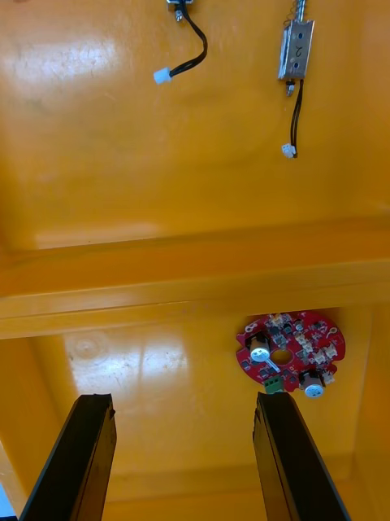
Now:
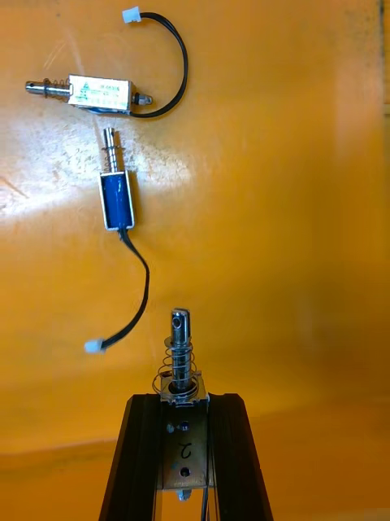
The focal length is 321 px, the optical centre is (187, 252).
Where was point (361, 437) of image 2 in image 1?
[361, 235]
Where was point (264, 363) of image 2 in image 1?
[284, 174]
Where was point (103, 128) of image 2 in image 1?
out of view
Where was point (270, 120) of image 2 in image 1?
out of view
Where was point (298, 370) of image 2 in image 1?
[312, 185]
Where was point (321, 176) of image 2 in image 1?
out of view
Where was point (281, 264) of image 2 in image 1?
[314, 72]
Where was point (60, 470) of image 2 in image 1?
[92, 255]
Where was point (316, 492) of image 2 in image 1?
[324, 255]
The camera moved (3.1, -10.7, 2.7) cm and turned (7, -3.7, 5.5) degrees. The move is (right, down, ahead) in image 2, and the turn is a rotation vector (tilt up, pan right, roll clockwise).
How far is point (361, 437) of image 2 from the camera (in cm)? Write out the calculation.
In image 1: (361, 235)
Lens distortion: small
Without the rotation = (361, 235) rotated by (-7, 3.7, -5.5) degrees = (388, 256)
Shift in y = 256 - 437 = -181 px
Pixels from centre = 256 - 252 = 4 px
Depth = (focal length * move down - pixels from centre * move ahead) / shift = (321 * (-10.7) - 4 * 2.7) / (-181) = (-3434.7 - 10.8) / (-181) = -3445.5 / (-181) = 19.0 cm
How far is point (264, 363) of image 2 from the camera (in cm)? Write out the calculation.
In image 1: (284, 174)
Lens distortion: small
Without the rotation = (284, 174) rotated by (-7, 3.7, -5.5) degrees = (298, 203)
Shift in y = 203 - 363 = -160 px
Pixels from centre = 203 - 252 = -49 px
Depth = (focal length * move down - pixels from centre * move ahead) / shift = (321 * (-10.7) - (-49) * 2.7) / (-160) = (-3434.7 - (-132.3)) / (-160) = -3302.4 / (-160) = 20.6 cm
